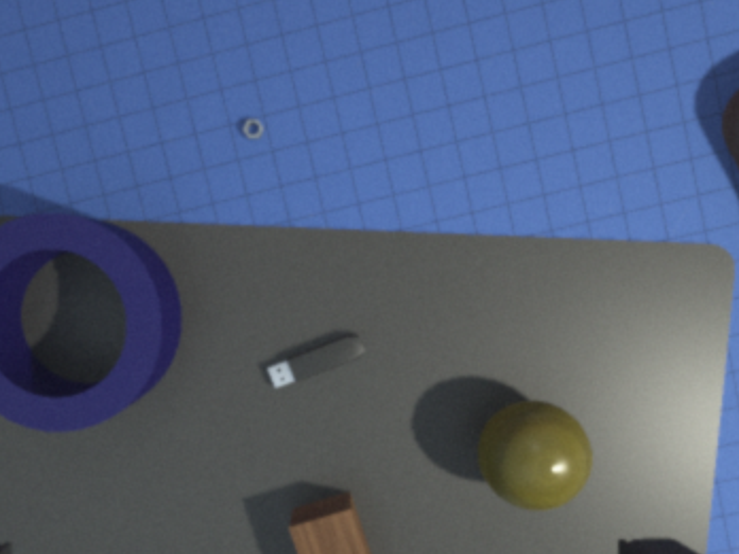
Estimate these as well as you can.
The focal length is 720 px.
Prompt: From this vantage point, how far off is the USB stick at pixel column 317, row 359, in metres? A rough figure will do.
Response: I'd say 0.40 metres.

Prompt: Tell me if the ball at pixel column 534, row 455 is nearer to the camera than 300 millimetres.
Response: No.

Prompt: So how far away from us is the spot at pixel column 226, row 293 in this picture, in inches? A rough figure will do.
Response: 16 inches, roughly.

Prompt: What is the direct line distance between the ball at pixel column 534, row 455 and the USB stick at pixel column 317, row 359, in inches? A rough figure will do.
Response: The distance is about 5 inches.

